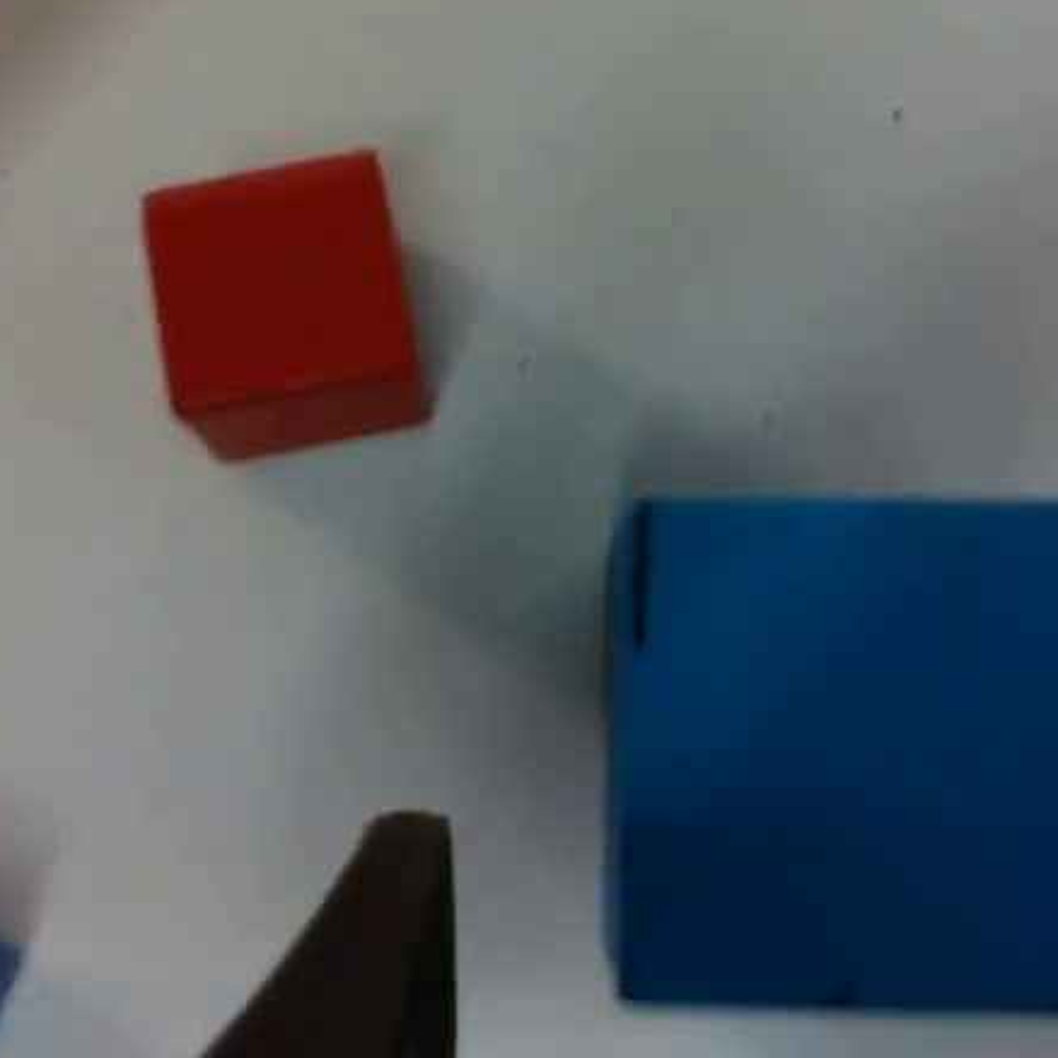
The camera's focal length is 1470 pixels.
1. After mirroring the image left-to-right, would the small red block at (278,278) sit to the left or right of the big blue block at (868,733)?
right
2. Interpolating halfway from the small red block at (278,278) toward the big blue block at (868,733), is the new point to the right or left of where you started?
right
